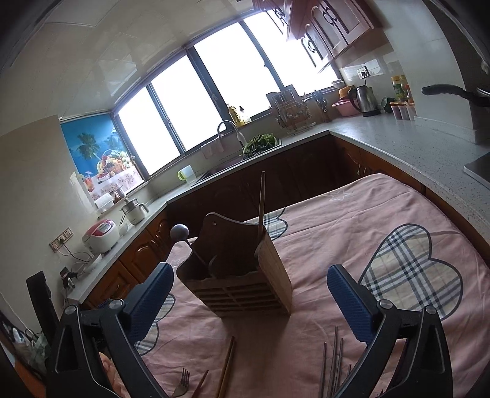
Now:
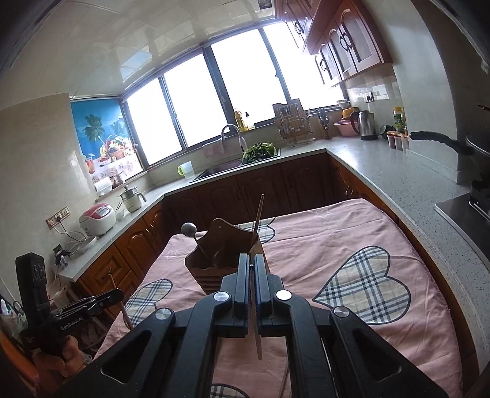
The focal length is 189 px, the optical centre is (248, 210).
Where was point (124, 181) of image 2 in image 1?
[125, 194]
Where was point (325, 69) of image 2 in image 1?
[313, 50]
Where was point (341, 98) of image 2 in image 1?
[335, 78]
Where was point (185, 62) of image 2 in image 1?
[170, 67]
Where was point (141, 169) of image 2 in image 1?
[142, 180]
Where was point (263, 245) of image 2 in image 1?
[275, 241]
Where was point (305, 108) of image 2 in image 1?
[300, 94]
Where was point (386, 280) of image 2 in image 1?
[432, 264]
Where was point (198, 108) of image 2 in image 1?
[190, 110]
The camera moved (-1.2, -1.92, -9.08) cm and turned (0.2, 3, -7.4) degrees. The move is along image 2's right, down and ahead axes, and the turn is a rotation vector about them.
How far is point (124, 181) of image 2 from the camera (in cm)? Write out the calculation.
Same point in image 1: (125, 194)
Lens distortion: too large to triangulate
Depth by eye ≈ 184.0 cm
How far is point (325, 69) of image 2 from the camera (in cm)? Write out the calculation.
Same point in image 1: (313, 50)
Lens distortion: too large to triangulate
Depth by eye ≈ 116.6 cm
